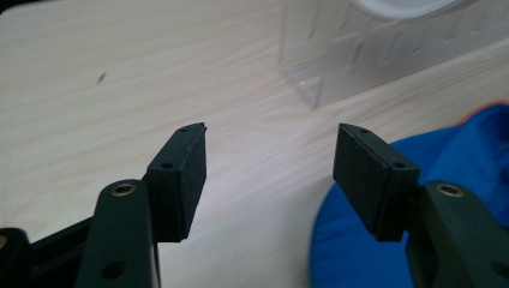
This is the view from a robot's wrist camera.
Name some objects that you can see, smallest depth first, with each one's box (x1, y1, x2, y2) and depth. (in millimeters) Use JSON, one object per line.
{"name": "blue cloth", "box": [310, 104, 509, 288], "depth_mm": 161}
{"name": "clear plastic container", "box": [280, 0, 509, 108], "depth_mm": 187}

